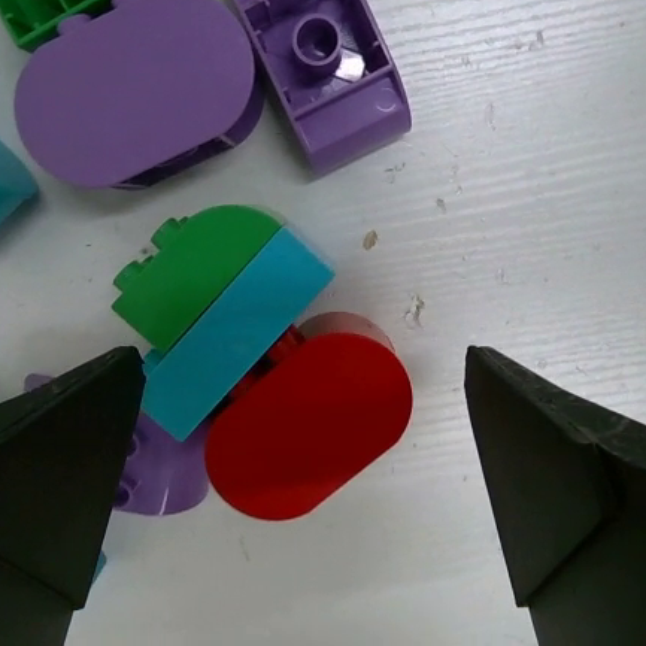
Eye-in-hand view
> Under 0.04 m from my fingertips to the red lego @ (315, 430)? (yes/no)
yes
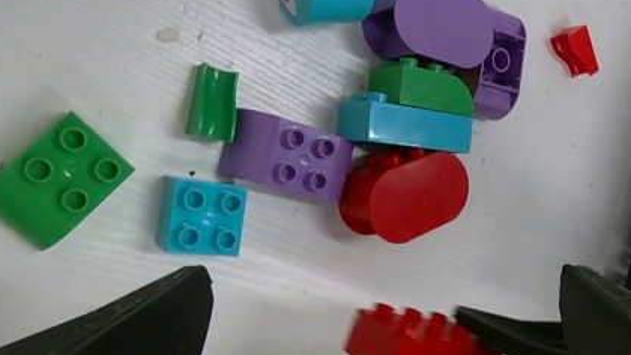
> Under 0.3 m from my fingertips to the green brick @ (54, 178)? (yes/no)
yes
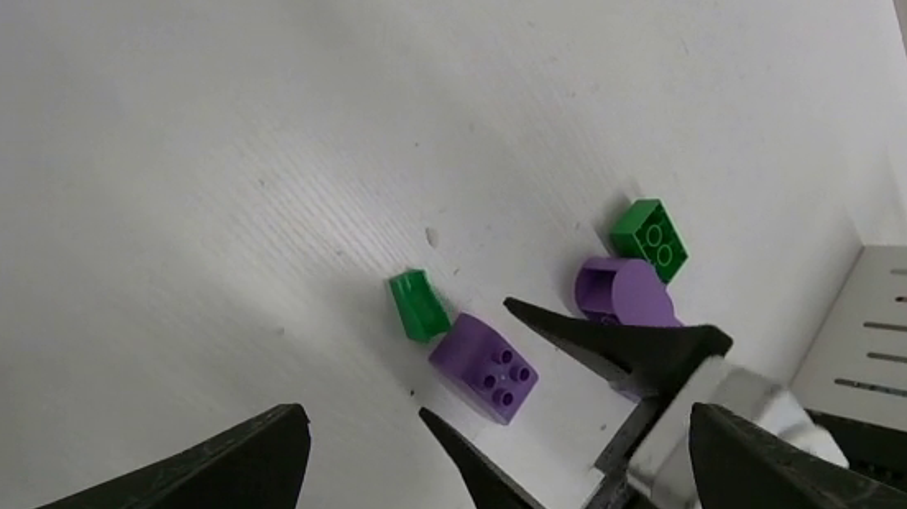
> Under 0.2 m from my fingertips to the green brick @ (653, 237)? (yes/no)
no
